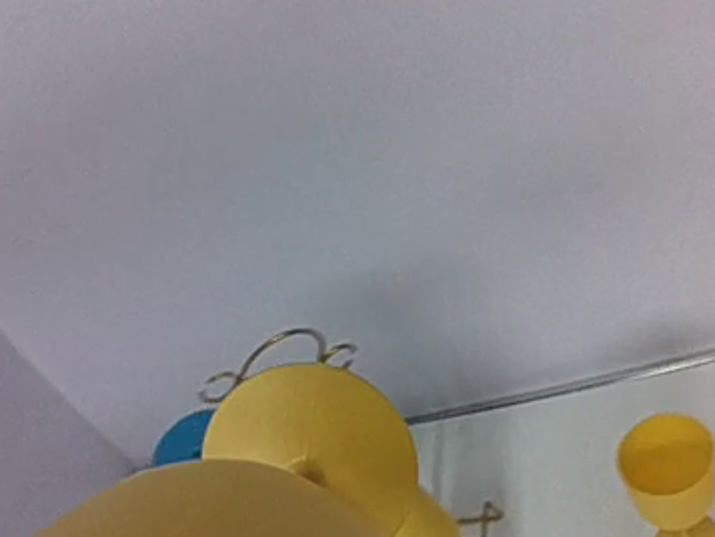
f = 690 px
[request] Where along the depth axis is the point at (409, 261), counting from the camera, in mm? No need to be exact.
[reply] 769 millimetres.
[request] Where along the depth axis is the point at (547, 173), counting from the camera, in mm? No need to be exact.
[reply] 667 millimetres.
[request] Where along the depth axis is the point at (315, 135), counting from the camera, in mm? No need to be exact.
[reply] 690 millimetres.
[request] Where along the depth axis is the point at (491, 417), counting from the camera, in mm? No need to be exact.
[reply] 826 millimetres.
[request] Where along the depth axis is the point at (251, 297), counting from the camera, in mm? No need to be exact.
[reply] 849 millimetres.
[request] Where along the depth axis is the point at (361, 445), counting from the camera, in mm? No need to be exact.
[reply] 223 millimetres.
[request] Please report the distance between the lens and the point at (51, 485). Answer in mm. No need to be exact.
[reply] 992 millimetres.
